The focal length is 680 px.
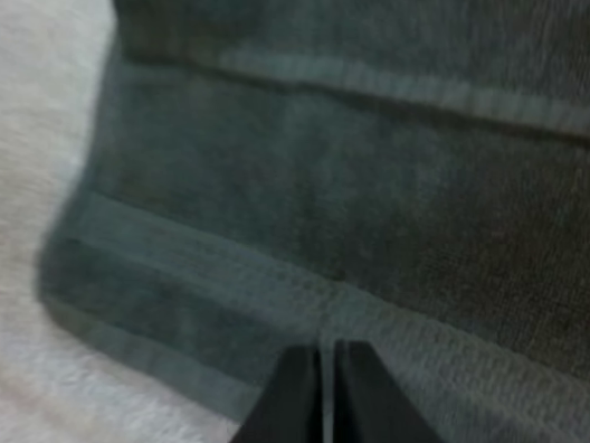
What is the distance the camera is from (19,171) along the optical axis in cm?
34.9

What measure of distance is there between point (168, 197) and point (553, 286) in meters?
0.173

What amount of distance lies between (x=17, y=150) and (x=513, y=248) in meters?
0.246

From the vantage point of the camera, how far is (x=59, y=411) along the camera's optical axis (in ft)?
1.099

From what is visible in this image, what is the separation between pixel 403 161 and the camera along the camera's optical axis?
284 millimetres

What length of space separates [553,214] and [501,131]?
38 mm

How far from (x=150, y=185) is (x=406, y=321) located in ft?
0.446

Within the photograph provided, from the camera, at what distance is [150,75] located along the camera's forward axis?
33.1cm

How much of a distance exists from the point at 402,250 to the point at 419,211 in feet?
0.056

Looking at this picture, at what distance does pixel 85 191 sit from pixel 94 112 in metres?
0.040

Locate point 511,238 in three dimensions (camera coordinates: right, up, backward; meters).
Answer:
(0.085, -0.007, -0.269)

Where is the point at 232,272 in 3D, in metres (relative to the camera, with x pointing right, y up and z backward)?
(-0.028, -0.023, -0.306)

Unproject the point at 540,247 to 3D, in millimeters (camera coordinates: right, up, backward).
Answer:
(95, -10, -266)

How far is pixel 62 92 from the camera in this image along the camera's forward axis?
34.5 centimetres

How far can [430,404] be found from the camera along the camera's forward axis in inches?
10.75

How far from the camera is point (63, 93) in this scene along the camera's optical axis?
345 millimetres

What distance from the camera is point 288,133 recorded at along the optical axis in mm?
302

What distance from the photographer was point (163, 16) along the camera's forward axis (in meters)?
0.323
